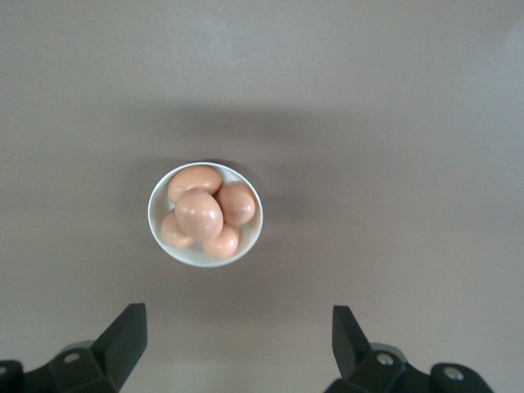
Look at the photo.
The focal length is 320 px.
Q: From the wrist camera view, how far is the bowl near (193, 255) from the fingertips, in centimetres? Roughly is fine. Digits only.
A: 20
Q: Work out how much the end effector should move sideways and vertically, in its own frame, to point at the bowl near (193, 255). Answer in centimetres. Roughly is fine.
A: left by 7, down by 3
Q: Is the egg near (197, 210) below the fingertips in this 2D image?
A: no
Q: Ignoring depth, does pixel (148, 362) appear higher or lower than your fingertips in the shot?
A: lower
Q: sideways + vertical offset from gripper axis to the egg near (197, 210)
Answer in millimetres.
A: left by 52, up by 30
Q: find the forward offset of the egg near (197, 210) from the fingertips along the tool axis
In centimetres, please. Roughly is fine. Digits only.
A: 15
